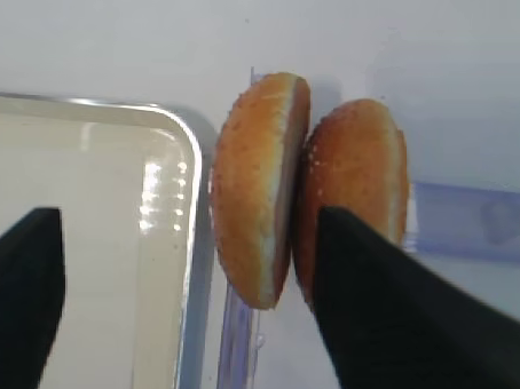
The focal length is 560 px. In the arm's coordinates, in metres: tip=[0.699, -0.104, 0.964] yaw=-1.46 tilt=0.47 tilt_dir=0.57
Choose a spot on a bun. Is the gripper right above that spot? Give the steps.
Bun: pixel (261, 140)
Spot straight below the gripper: (229, 212)
Error right in the image ≈ 0.011 m
Error up in the image ≈ 0.025 m
Image right, in the arm's axes = (cos(yaw), sin(yaw)) = (cos(-1.46), sin(-1.46)) = (0.111, -0.994)
Image up, in the arm's axes = (-sin(yaw), cos(yaw)) = (0.994, 0.111)
Move = error right × image right + error up × image up = 0.011 × (0.111, -0.994) + 0.025 × (0.994, 0.111) = (0.026, -0.008) m
New position = tip + move = (0.699, -0.104) + (0.026, -0.008) = (0.725, -0.112) m
Distance to move = √(0.026² + (-0.008)²) = 0.027 m
Lined up (within 0.02 m)? 0.027 ≥ 0.02, so no
